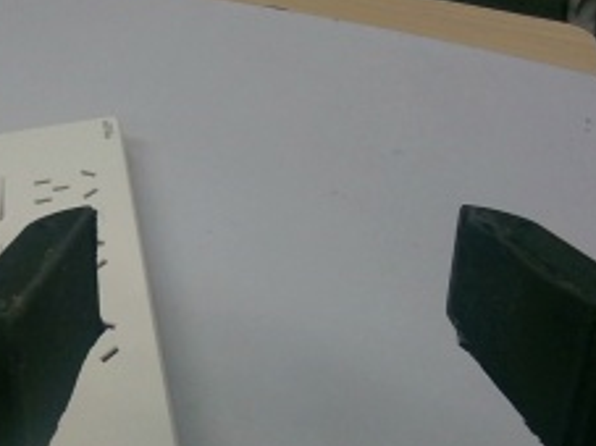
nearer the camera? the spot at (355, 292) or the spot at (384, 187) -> The spot at (355, 292) sits closer.
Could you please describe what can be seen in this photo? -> A pale grey surface fills most of the view, with a white panel that has small dark slots lying on the left. Two dark gripper fingers reach in from the left and right sides. A light wood-coloured edge runs along the top right.
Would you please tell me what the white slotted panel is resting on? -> The pale grey surface
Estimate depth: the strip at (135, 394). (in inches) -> Its depth is about 8.5 inches.
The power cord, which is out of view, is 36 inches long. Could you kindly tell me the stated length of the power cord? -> The power cord is stated to be 36 inches long.
